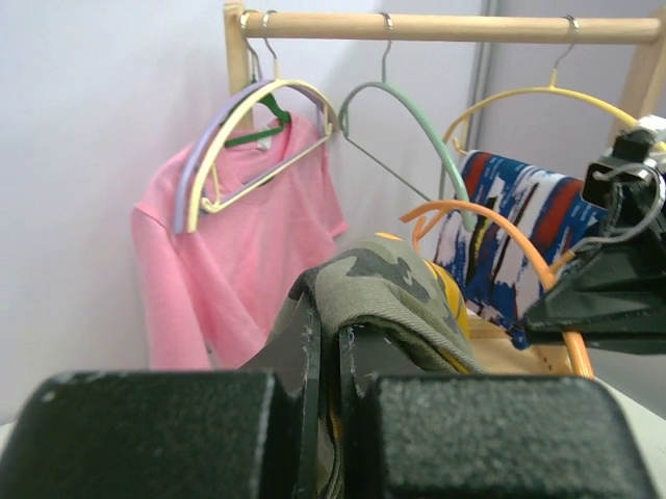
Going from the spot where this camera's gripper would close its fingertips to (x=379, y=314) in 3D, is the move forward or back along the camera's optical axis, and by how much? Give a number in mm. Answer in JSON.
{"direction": "back", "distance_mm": 40}

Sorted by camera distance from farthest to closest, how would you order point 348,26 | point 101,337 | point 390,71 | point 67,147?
point 390,71 > point 101,337 > point 67,147 > point 348,26

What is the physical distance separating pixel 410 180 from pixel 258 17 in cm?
51.4

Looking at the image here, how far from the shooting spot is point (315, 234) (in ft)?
2.388

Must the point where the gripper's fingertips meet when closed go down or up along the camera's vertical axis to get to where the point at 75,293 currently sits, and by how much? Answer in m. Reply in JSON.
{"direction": "down", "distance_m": 0.051}

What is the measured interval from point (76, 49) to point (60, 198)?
0.643ft

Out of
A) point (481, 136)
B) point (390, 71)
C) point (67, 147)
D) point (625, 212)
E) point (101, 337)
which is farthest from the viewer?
point (481, 136)

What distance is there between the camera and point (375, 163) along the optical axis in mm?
833

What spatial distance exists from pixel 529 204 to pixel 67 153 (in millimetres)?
619

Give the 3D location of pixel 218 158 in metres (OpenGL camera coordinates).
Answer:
(-0.134, 0.105, -0.470)

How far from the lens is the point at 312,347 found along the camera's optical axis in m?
0.092

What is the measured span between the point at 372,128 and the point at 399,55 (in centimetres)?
14.1

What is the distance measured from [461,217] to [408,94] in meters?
0.313

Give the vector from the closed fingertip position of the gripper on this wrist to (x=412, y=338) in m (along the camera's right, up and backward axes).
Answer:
(0.024, -0.008, 0.034)

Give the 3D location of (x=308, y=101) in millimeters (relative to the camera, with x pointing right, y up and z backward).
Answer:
(-43, 242, -668)

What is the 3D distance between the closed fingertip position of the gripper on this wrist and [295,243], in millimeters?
553

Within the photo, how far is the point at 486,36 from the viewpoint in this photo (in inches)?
19.12

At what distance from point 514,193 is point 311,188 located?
0.320m

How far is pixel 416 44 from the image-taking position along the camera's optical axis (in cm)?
78.0

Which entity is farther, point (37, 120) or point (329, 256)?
point (329, 256)

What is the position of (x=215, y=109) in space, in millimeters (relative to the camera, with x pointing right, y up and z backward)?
(-185, 217, -634)

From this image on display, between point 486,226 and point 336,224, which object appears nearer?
point 486,226

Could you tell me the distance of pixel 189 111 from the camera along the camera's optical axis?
615 mm

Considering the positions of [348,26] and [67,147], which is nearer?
[348,26]

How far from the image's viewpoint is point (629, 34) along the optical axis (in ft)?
1.572

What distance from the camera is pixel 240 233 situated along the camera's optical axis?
0.543 m

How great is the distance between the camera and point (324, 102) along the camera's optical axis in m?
0.662
